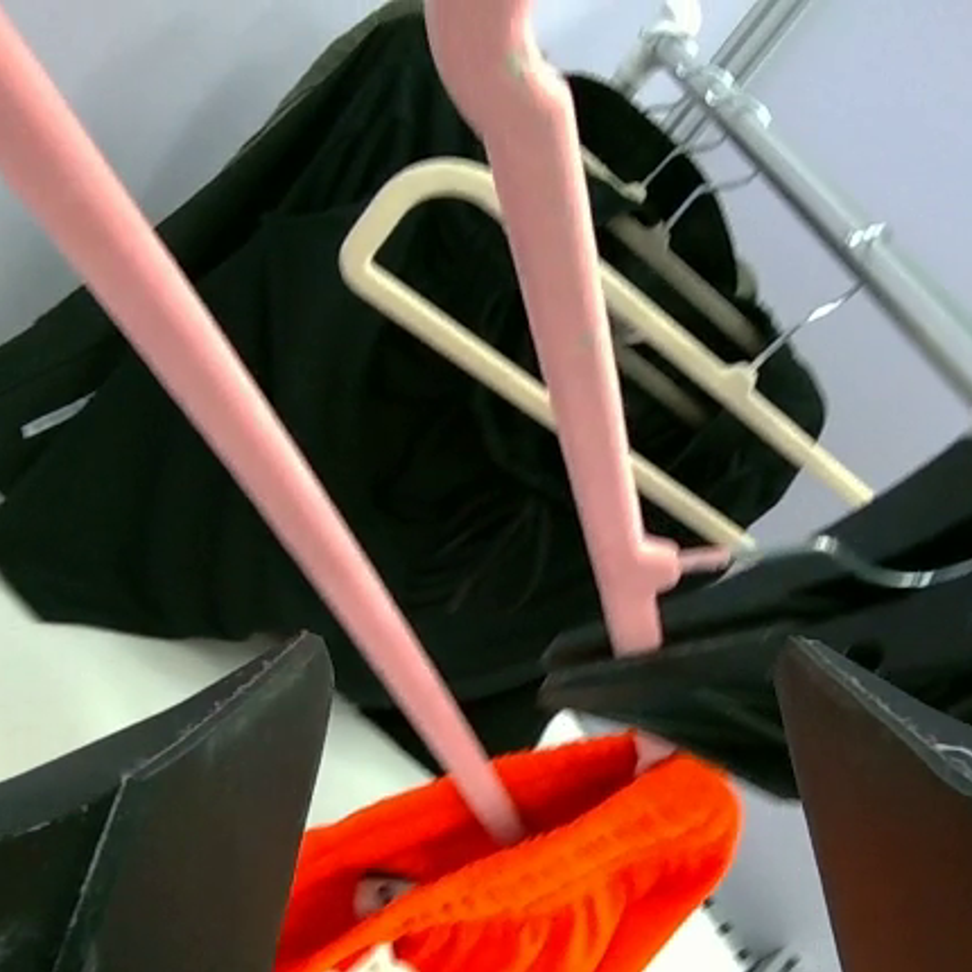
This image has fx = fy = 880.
Question: Distance from the end of the fingers to the shorts at (523, 907), please.
(A) 4.5 inches
(B) 12.3 inches
(C) 7.4 inches
Answer: C

